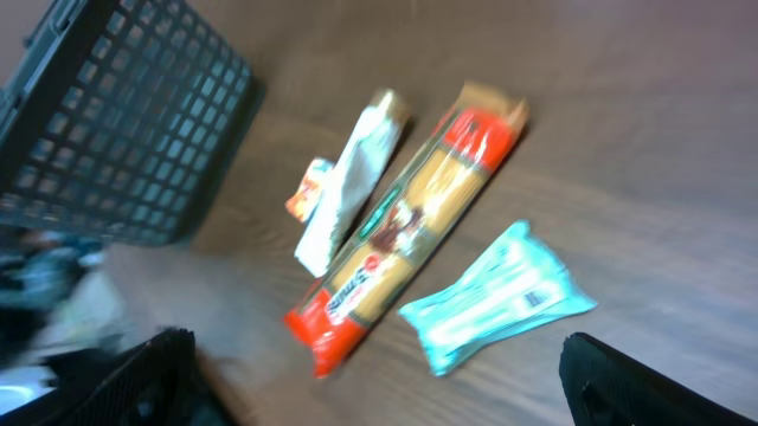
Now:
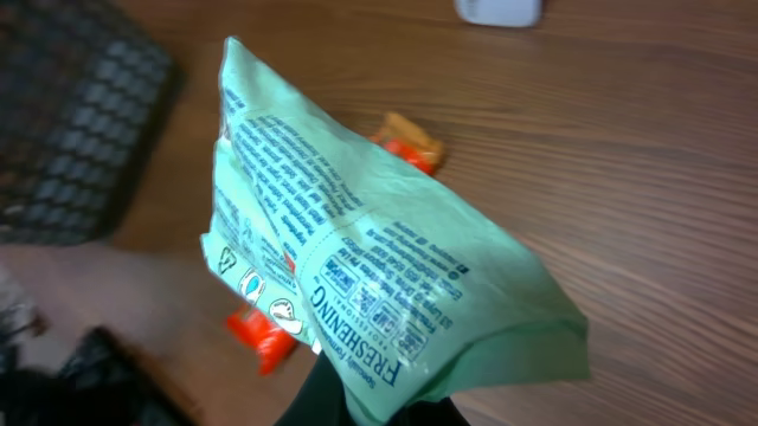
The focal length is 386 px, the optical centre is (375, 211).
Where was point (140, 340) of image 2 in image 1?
[205, 339]
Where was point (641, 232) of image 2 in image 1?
out of view
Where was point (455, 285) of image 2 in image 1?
moved
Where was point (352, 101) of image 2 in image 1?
[424, 89]
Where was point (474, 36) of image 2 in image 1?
out of view
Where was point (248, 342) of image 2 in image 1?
[304, 339]
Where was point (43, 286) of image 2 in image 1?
[133, 289]
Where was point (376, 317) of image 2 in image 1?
moved
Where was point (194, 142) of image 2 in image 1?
[271, 148]
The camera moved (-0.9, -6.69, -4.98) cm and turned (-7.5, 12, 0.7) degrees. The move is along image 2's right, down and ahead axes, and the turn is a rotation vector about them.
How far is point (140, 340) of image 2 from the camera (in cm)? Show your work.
In image 1: (205, 339)
Lens distortion: small
Without the rotation = (205, 339) rotated by (7.5, -12, -0.7) degrees = (107, 300)
Disparity in y = 300 - 340 = -40 px
Pixels from centre = 300 - 211 = 89 px
Depth = (focal length * move down - pixels from centre * move ahead) / disparity = (386 * (-6.69) - 89 * (-4.98)) / (-40) = (-2582.34 - (-443.22)) / (-40) = -2139.12 / (-40) = 53.5 cm
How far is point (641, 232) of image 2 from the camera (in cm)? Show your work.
In image 1: out of view, so can't triangulate
Estimated depth ≈ 33.5 cm
